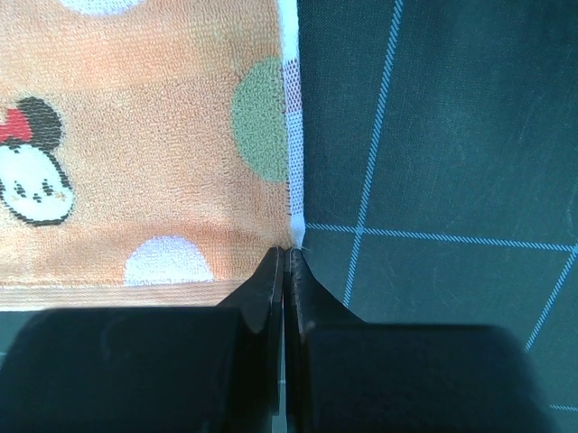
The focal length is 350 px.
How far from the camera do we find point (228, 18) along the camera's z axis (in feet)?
0.417

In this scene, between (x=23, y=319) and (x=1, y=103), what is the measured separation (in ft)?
0.421

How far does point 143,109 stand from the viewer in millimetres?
142

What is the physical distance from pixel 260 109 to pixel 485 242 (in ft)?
0.400

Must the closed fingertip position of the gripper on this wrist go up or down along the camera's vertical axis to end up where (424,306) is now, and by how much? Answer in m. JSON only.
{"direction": "down", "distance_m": 0.030}

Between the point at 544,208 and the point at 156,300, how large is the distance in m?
0.188

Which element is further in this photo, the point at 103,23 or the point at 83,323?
the point at 103,23

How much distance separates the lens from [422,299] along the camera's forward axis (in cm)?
18.4

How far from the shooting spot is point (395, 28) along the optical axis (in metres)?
0.132

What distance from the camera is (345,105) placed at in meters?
0.145

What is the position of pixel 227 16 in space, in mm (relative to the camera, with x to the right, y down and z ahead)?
(-23, -72, 127)

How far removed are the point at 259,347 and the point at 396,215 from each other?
0.133 m

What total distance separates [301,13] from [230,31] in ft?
0.090

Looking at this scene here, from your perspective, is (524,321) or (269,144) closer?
(269,144)

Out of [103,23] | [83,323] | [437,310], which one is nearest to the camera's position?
[83,323]

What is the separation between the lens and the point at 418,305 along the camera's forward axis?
0.186m

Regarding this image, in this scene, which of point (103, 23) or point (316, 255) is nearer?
point (103, 23)

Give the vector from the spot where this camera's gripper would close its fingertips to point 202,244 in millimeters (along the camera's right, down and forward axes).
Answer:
(-38, -5, 15)

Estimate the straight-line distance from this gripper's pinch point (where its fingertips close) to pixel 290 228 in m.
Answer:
0.015

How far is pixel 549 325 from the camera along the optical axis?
18.7 cm

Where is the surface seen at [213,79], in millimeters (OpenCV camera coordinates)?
(-30, -53, 136)

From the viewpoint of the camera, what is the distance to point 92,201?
15.9 centimetres

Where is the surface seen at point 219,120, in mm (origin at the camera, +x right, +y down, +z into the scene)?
(-28, -39, 142)

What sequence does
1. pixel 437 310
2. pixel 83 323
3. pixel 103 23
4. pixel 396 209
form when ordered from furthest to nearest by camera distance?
pixel 437 310 → pixel 396 209 → pixel 103 23 → pixel 83 323

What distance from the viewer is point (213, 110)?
0.462ft

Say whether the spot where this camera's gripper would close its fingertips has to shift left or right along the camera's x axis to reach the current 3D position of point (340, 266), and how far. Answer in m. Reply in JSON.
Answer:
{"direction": "right", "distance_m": 0.028}

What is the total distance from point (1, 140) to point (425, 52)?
0.179 meters
